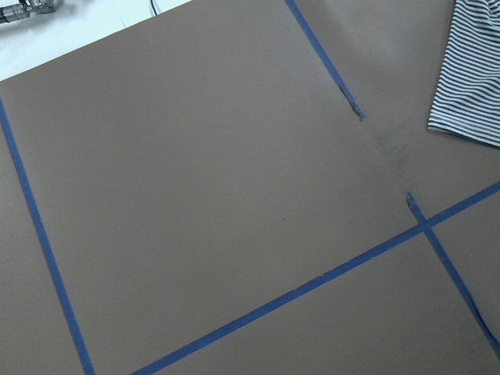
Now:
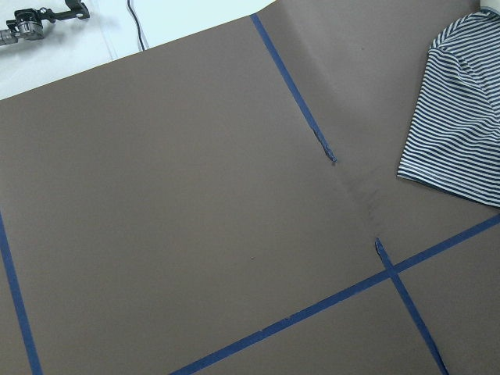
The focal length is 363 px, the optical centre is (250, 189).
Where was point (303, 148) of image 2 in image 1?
[328, 105]
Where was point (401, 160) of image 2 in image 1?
[431, 112]
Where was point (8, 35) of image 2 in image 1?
[19, 10]
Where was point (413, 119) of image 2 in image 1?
[442, 69]
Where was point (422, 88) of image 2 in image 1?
[450, 36]
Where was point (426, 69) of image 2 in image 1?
[454, 15]
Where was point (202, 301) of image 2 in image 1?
[235, 263]
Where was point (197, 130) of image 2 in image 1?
[218, 92]
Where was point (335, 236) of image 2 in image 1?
[365, 193]
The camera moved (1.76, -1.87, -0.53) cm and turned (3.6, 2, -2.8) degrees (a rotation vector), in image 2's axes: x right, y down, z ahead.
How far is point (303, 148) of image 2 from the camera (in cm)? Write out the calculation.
In image 1: (328, 105)
Lens distortion: small
Corrected for the turn = (328, 105) rotated by (-3.6, -2, 2.8) degrees = (317, 133)
Shift in y = 133 - 148 = -15 px
Pixels from centre = 133 - 189 = -56 px
Depth = (focal length · move down - pixels from centre · move ahead) / shift = (363 · (-1.87) - (-56) · (-0.53)) / (-15) = (-678.81 - 29.68) / (-15) = -708.49 / (-15) = 47.2 cm
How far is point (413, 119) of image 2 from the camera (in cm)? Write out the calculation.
In image 1: (442, 69)
Lens distortion: small
Corrected for the turn = (442, 69) rotated by (-3.6, -2, 2.8) degrees = (428, 104)
Shift in x = 428 - 413 = 15 px
Pixels from centre = 428 - 250 = 178 px
Depth = (focal length · move right - pixels from centre · move ahead) / shift = (363 · 1.76 - 178 · (-0.53)) / 15 = (638.88 - (-94.34)) / 15 = 733.22 / 15 = 48.9 cm
